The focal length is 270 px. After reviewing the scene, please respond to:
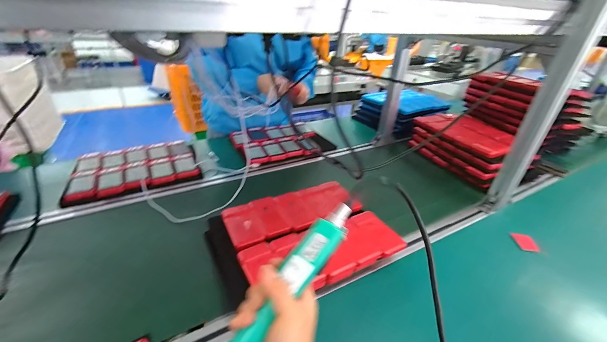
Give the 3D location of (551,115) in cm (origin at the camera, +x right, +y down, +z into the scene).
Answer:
(56.5, -12.5, 61.1)

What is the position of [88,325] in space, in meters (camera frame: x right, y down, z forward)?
(-0.376, 0.269, 0.468)

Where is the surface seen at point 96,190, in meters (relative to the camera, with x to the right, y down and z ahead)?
(-0.544, 0.050, 0.702)

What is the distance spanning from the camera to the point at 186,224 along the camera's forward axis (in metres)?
0.646

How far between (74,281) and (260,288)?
0.505 metres

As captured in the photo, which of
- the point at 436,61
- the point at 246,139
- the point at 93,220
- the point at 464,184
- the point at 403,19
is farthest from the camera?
the point at 436,61

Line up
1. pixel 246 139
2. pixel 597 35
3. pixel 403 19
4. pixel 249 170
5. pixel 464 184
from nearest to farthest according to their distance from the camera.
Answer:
pixel 403 19 < pixel 597 35 < pixel 249 170 < pixel 464 184 < pixel 246 139

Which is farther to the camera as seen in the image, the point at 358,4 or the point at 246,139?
the point at 246,139

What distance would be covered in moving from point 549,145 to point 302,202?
1.095 m

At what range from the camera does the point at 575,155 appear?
1066 mm

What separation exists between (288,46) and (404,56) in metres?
0.417

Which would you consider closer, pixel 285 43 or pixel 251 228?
pixel 251 228

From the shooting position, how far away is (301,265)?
0.936ft

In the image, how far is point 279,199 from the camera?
0.657m

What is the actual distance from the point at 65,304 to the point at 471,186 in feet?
3.705

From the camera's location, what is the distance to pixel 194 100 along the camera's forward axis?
5.278 feet

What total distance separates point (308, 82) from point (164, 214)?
78.1cm

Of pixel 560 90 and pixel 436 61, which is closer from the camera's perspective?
pixel 560 90

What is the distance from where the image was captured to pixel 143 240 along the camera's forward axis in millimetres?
618

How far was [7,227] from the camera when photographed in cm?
60.9

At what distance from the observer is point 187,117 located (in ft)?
5.527

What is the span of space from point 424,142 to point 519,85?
860 millimetres

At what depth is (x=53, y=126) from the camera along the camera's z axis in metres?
1.447
